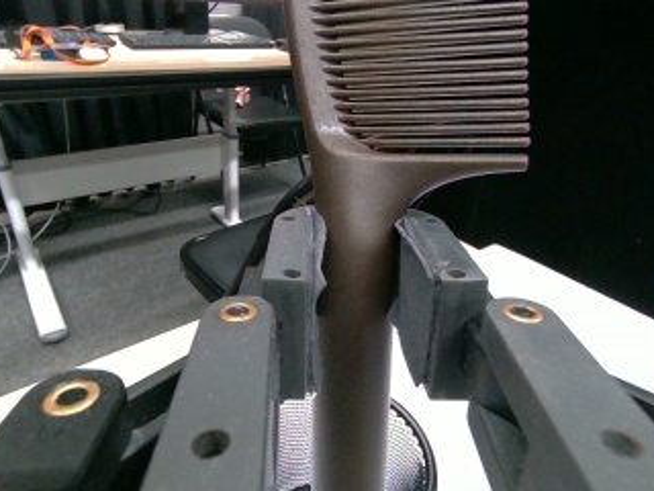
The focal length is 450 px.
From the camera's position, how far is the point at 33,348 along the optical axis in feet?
3.91

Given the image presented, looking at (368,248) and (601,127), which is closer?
(368,248)

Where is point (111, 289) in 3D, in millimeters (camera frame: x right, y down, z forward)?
(-703, 144, 1438)

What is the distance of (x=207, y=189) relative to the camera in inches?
84.55

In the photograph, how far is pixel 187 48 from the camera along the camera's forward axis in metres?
1.20

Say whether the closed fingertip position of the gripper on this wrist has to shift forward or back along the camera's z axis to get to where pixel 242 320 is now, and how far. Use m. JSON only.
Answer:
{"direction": "back", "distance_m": 0.040}

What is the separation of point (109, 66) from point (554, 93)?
1.01m

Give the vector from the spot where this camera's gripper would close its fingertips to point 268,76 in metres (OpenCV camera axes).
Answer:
(-0.150, -0.409, 0.957)

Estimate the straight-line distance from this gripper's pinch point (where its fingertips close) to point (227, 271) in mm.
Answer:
753

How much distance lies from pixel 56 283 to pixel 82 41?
79.5cm

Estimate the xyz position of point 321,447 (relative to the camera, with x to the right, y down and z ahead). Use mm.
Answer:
(-1, 54, 118)

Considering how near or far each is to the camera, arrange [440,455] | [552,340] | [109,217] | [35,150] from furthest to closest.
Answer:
[109,217]
[35,150]
[440,455]
[552,340]

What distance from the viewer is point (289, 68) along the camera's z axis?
109.5 centimetres

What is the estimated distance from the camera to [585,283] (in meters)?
1.10

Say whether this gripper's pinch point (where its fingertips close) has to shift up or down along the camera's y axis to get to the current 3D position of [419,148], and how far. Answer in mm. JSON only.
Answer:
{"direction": "up", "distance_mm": 24}

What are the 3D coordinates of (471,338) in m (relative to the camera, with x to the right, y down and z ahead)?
(0.026, 0.017, 0.079)

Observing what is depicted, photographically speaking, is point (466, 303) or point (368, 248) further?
point (368, 248)

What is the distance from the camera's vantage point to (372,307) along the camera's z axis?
10.3 cm

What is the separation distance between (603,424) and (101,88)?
3.237 ft

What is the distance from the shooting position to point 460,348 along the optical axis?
82 millimetres

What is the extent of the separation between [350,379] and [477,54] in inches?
3.11

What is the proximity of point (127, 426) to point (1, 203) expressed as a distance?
1.87 meters

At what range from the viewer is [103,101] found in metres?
1.62

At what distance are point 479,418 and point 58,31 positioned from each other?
1.23m

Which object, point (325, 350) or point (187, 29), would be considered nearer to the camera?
point (325, 350)

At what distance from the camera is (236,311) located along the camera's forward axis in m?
0.08

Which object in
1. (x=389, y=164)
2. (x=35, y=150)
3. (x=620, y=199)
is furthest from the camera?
(x=35, y=150)
